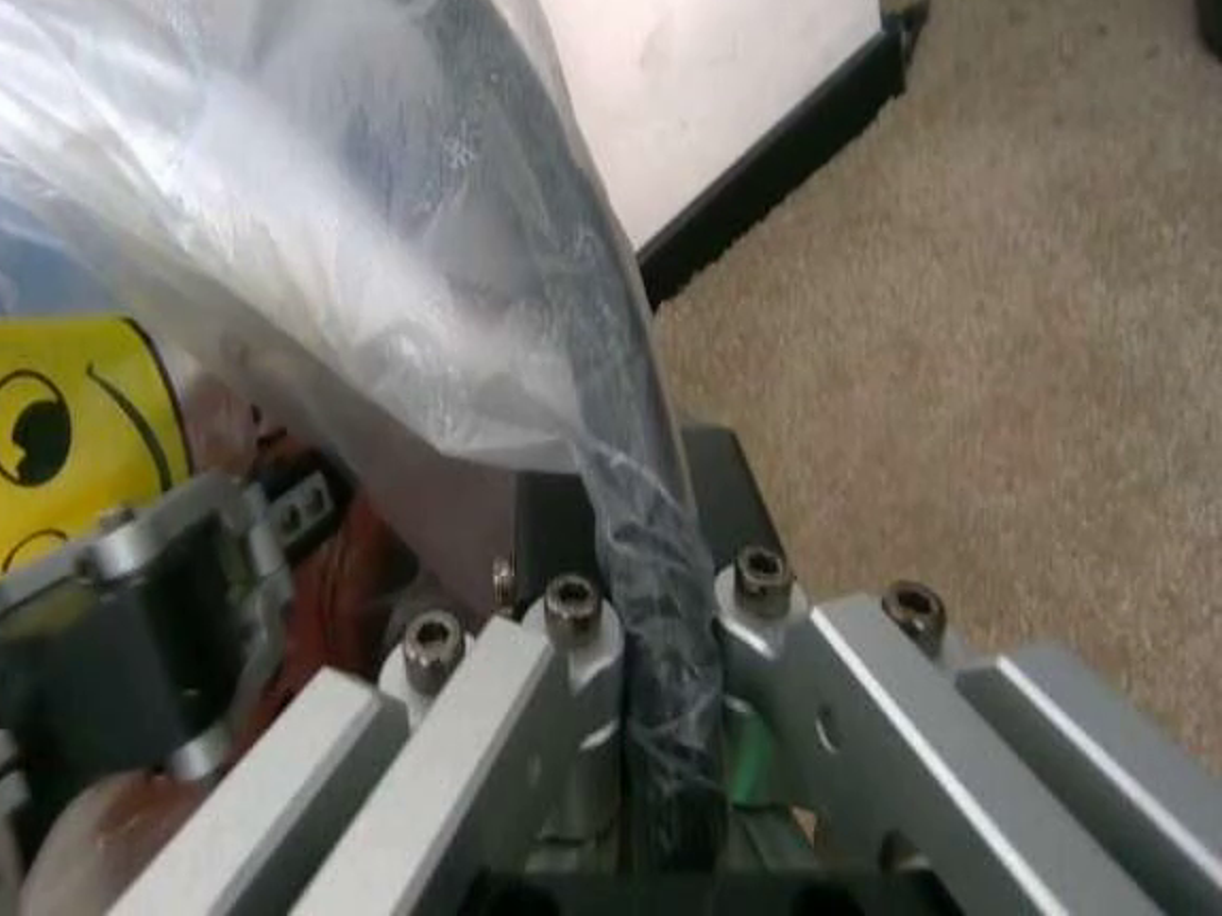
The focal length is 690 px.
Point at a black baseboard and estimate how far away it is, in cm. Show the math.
Location: (846, 103)
Opposite edges: (755, 147), (792, 188)
Size in the image = sqrt((792 - 755)^2 + (188 - 147)^2) = 55 px
Actual size ≈ 4.6 cm
Distance from the camera = focal length * actual size / size in the image = 690 * 4.6 / 55 = 57.7 cm
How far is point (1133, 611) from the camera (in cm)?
34.1
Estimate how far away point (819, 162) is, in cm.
56.1
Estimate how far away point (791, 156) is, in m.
0.550
